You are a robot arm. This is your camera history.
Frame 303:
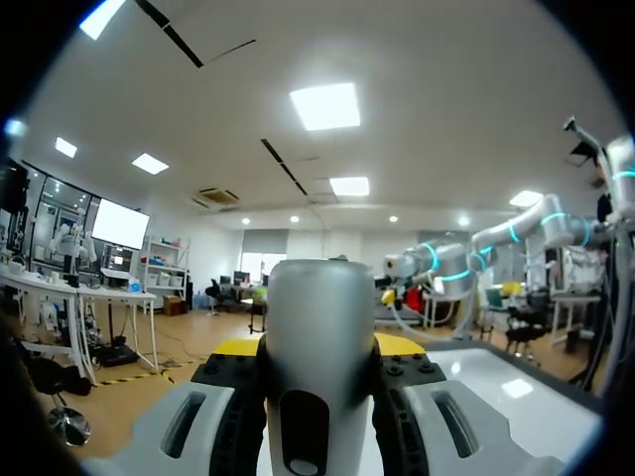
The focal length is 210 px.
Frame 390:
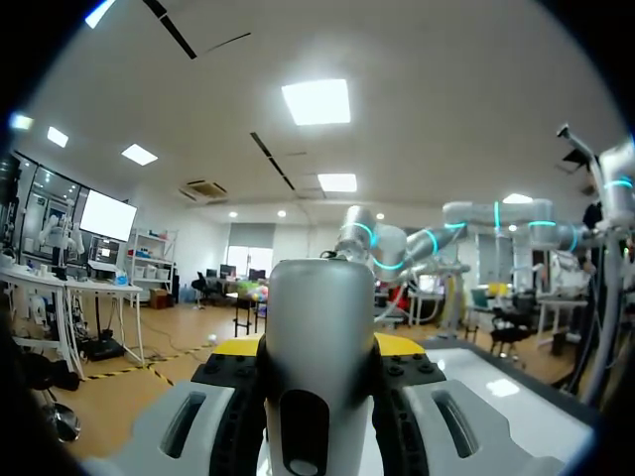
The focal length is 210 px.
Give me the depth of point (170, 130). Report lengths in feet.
6.2ft
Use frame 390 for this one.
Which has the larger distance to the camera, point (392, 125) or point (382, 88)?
Point (392, 125)
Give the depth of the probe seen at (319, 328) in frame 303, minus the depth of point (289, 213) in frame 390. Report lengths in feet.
-16.4ft
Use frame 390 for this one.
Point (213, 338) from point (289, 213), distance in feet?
11.2ft
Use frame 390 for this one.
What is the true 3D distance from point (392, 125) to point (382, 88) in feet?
1.8ft
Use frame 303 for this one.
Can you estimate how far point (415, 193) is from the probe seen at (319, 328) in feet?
13.1ft
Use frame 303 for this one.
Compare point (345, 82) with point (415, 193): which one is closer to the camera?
Point (345, 82)
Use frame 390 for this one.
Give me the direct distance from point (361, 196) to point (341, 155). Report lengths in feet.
4.8ft
